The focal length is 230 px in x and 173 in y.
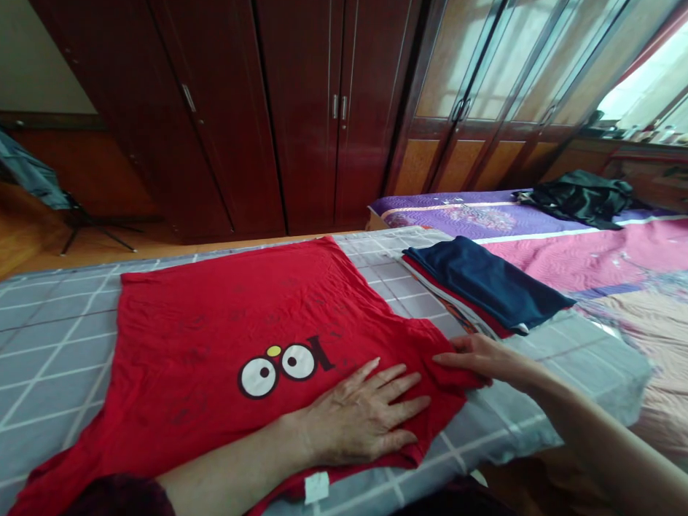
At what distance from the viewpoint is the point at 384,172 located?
61.08 inches

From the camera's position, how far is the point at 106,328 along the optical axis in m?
0.36

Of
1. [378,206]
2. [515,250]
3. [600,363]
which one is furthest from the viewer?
[378,206]

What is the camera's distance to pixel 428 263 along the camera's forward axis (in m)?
0.49

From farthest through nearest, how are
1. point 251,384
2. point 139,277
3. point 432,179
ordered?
point 432,179 > point 139,277 > point 251,384

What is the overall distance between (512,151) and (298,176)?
1.58 metres

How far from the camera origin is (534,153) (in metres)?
1.67

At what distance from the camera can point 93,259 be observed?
5.304ft

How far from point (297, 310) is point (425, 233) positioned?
18.08 inches

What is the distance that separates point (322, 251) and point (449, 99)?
1.54m

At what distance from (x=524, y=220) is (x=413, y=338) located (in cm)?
124.4

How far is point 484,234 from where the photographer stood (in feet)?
3.39

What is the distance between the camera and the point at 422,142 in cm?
144.2

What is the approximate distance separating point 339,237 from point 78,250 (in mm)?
2034

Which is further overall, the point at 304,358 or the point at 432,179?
the point at 432,179

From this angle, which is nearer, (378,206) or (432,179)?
(378,206)

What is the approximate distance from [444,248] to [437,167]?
1440 millimetres

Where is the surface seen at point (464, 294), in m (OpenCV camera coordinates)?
(0.219, 0.088, 0.411)

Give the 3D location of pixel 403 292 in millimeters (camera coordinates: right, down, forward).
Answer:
(118, 89, 448)

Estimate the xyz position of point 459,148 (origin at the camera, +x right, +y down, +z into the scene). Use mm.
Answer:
(787, -991, 1525)

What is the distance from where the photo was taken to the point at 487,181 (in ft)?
5.99

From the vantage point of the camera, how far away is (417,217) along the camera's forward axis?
1116 mm

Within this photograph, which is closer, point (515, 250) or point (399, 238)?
point (399, 238)
